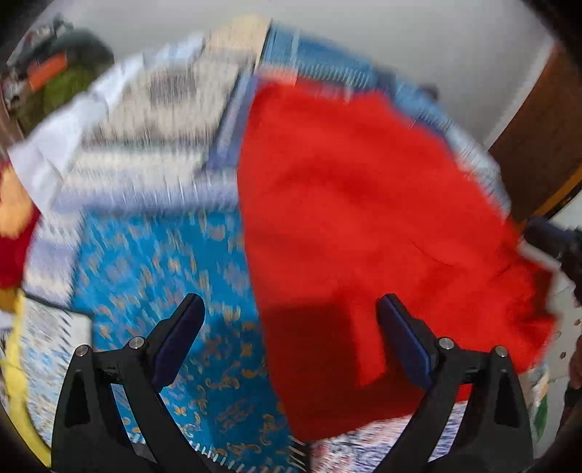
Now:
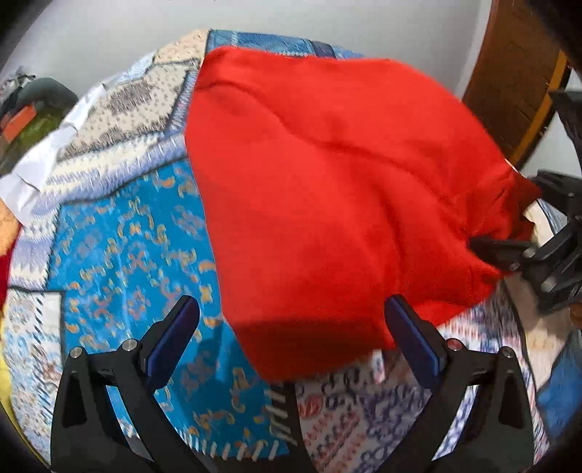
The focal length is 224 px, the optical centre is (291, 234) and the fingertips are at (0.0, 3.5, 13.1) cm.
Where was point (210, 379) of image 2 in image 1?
[244, 420]
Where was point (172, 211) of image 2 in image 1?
[218, 261]
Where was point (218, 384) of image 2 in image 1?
[251, 425]
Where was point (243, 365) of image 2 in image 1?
[274, 413]
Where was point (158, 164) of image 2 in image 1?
[208, 207]
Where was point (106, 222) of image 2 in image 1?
[140, 248]
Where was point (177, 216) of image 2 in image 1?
[223, 267]
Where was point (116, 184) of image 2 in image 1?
[155, 210]
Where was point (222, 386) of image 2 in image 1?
[254, 427]
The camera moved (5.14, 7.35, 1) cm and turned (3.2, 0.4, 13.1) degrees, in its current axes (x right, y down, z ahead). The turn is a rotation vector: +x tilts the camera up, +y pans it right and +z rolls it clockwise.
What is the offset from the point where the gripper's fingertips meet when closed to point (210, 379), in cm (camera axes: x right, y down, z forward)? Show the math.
In image 1: (244, 420)
Lens distortion: too large to triangulate
Depth by eye: about 12.0 cm
Right of the camera: about -5.5 cm
Down from the camera: about 9.8 cm
Offset = (right, down, depth) - fingertips = (-5.5, 9.8, 12.0) - (0.0, 3.5, 13.1) = (-5.5, 6.3, -1.1) cm
Would closing now pinch that exact spot? no
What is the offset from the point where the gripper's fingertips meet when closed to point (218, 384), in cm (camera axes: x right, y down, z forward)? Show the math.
In image 1: (251, 425)
Lens distortion: too large to triangulate
Depth by eye: about 11.8 cm
Right of the camera: about -4.9 cm
Down from the camera: about 10.0 cm
Offset = (right, down, depth) - fingertips = (-4.9, 10.0, 11.8) - (0.0, 3.5, 13.1) = (-4.9, 6.5, -1.3) cm
Would closing now pinch that exact spot? no
